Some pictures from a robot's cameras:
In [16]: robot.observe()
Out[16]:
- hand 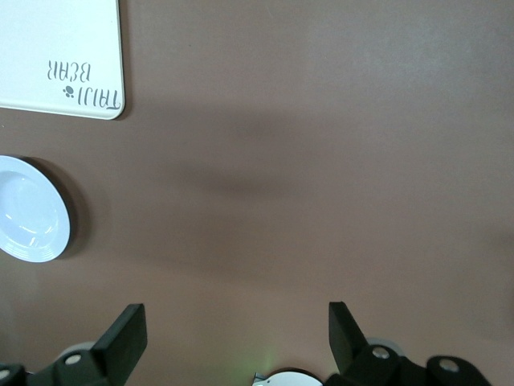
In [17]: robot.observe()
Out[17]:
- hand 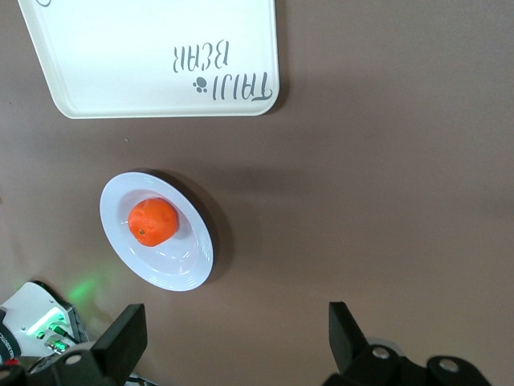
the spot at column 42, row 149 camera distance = 57.7 cm
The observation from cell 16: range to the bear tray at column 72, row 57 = 50.0 cm
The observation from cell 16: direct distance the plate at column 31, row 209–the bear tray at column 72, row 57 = 31.0 cm
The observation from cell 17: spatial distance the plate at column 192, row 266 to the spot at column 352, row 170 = 29.8 cm
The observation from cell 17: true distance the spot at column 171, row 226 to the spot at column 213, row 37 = 27.5 cm
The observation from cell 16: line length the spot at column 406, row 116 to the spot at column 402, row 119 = 0.6 cm
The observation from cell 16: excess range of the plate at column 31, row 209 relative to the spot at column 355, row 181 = 13.3 cm
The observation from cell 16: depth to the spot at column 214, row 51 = 45.4 cm
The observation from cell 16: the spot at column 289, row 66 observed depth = 44.0 cm
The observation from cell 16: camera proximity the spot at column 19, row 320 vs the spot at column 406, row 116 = the spot at column 406, row 116
